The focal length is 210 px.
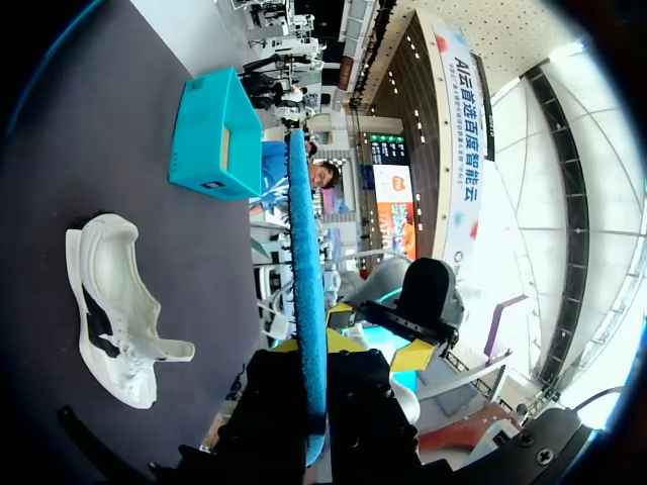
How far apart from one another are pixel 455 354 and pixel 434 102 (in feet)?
22.50

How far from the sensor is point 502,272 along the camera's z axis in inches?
153.38

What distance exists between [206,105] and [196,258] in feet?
1.30

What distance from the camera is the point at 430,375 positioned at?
8.785 ft

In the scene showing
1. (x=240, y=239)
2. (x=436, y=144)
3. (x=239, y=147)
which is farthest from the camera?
(x=436, y=144)

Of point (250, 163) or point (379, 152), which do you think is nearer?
point (250, 163)

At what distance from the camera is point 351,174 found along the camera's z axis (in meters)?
6.60

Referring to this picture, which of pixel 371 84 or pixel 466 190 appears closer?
pixel 466 190

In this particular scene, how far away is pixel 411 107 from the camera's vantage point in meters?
5.67

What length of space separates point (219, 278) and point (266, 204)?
3.441ft

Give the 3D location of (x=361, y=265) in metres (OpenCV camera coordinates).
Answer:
(1.370, 0.599, 7.243)

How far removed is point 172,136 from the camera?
0.36 meters

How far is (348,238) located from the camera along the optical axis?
6.71 m

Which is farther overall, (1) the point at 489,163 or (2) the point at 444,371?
(1) the point at 489,163

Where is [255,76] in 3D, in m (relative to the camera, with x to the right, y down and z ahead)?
(-0.455, -1.181, 1.067)

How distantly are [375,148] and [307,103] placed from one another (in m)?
2.75

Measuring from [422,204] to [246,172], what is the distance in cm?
662.4

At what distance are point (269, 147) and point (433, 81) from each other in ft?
20.30

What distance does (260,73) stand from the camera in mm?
1069

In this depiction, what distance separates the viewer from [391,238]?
256.08 inches

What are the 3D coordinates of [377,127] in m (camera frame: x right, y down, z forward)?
(1.984, -4.243, 6.529)

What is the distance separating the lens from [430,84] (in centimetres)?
434.4

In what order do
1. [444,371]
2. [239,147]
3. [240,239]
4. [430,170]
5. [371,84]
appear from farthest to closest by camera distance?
[371,84]
[430,170]
[444,371]
[240,239]
[239,147]
